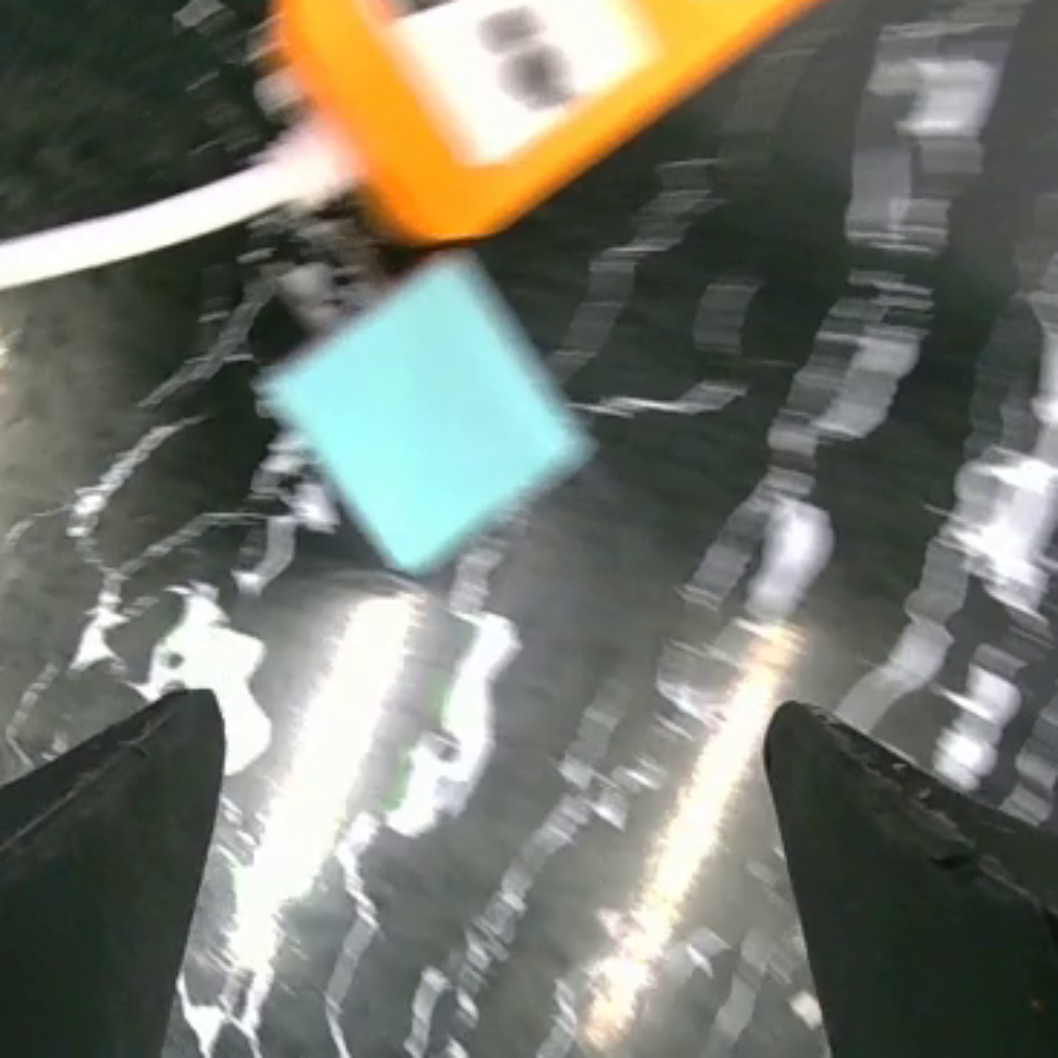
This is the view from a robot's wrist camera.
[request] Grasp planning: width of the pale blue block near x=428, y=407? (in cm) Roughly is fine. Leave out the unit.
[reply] 4
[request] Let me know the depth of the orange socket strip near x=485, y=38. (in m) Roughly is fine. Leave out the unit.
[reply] 0.18
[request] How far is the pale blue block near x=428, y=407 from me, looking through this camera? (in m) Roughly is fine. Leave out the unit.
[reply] 0.20
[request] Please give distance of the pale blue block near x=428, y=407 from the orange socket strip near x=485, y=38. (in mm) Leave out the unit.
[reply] 61
